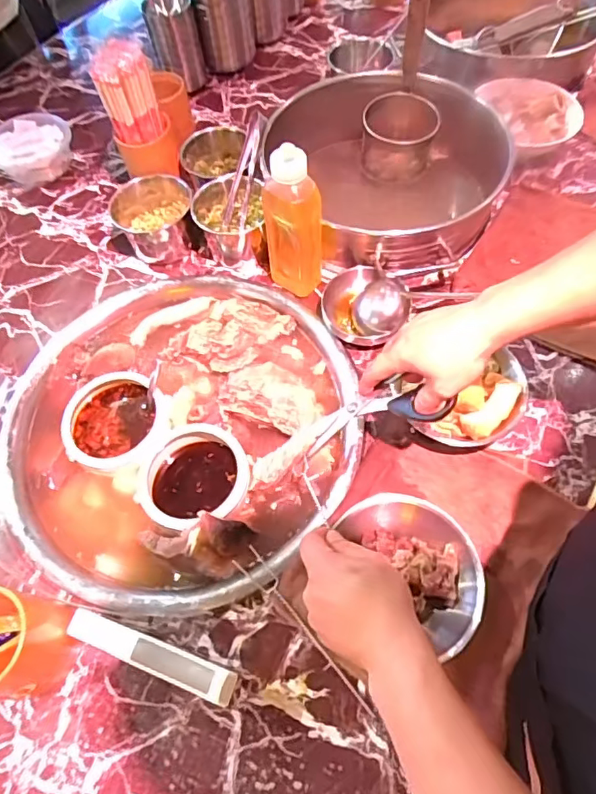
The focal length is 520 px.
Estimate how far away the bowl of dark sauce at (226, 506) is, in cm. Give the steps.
Edge pixels: (142, 478), (250, 478)
Real span ≈ 12.9 cm
Span in pixels = 250 − 142 = 108 px
Depth = focal length × real span ÷ span in pixels = 520 × 12.9 ÷ 108 = 62.1 cm
